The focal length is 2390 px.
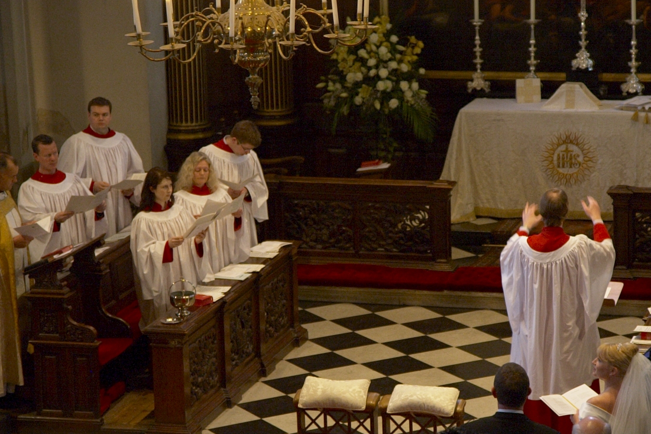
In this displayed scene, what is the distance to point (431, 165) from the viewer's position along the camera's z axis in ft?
87.9

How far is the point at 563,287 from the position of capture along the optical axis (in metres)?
14.4

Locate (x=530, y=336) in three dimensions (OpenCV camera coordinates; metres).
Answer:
(1.25, 0.73, 14.64)

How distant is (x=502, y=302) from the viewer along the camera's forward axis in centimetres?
2064

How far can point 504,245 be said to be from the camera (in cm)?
2345

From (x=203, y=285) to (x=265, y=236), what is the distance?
5164mm

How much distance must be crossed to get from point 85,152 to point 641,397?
1088 cm

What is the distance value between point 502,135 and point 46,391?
965 centimetres

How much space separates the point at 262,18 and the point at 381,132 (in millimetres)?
10535

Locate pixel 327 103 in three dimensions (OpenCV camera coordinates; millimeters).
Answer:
(25, -1187, 25113)

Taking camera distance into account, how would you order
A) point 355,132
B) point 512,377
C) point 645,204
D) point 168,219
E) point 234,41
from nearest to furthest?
point 512,377 < point 234,41 < point 168,219 < point 645,204 < point 355,132

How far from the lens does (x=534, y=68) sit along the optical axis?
25.5 m

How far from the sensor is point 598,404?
432 inches

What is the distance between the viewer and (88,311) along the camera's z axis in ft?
55.8

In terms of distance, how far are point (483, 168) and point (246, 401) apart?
27.2 ft

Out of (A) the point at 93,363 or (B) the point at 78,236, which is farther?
(B) the point at 78,236

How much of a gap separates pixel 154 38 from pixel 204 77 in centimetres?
107

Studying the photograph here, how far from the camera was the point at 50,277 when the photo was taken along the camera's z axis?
50.6ft

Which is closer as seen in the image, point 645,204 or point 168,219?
point 168,219

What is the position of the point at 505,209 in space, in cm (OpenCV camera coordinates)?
(187, -8, 2475)

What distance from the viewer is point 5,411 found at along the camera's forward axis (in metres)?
16.0

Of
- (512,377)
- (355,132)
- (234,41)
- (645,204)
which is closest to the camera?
(512,377)

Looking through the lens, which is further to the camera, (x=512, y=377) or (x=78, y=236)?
(x=78, y=236)
